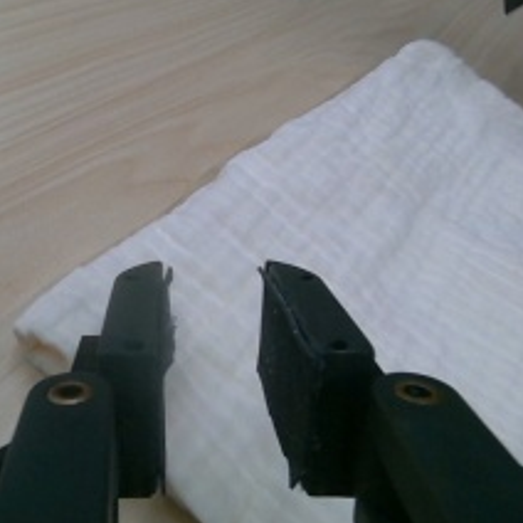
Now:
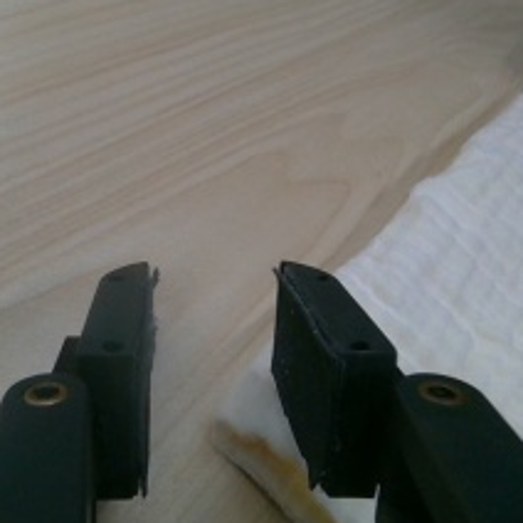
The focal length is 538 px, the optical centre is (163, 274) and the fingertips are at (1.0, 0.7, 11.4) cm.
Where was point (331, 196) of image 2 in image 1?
[170, 192]
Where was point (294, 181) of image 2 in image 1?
[137, 183]
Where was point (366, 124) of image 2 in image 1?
[215, 130]
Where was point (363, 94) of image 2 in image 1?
[217, 105]
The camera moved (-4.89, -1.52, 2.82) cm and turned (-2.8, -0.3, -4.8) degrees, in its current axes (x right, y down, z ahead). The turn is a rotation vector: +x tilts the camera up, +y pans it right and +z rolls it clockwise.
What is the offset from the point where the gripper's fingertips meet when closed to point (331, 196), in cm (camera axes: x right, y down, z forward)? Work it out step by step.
Match in image 1: (170, 192)
Lens distortion: small
With the camera's turn undone = (170, 192) rotated by (2.8, 0.3, 4.8) degrees = (181, 166)
Shift in x = 181 - 331 = -150 px
Pixels from centre = 181 - 163 = 18 px
Depth = (focal length * move right - pixels from centre * move ahead) / shift = (538 * (-4.89) - 18 * 2.82) / (-150) = (-2630.82 - 50.76) / (-150) = -2681.58 / (-150) = 17.9 cm
Right of the camera = (x - centre x) * depth / focal length = (331 - 163) * 17.9 / 538 = 5.6 cm
Down from the camera = (y - centre y) * depth / focal length = (196 - 274) * 17.9 / 538 = -2.6 cm
Offset = (right, down, depth) - fingertips = (5.6, -2.6, 17.9) - (1.0, 0.7, 11.4) = (4.6, -3.3, 6.5) cm
Between the fingers? no
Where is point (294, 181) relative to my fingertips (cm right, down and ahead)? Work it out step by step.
Match in image 1: (137, 183)
Lens distortion: small
With the camera's turn undone = (137, 183) rotated by (2.8, 0.3, 4.8) degrees = (148, 154)
Shift in x = 148 - 294 = -146 px
Pixels from centre = 148 - 163 = -15 px
Depth = (focal length * move right - pixels from centre * move ahead) / shift = (538 * (-4.89) - (-15) * 2.82) / (-146) = (-2630.82 - (-42.3)) / (-146) = -2588.52 / (-146) = 17.7 cm
Right of the camera = (x - centre x) * depth / focal length = (294 - 163) * 17.7 / 538 = 4.3 cm
Down from the camera = (y - centre y) * depth / focal length = (181 - 274) * 17.7 / 538 = -3.1 cm
Offset = (right, down, depth) - fingertips = (4.3, -3.1, 17.7) - (1.0, 0.7, 11.4) = (3.3, -3.8, 6.3) cm
Between the fingers? no
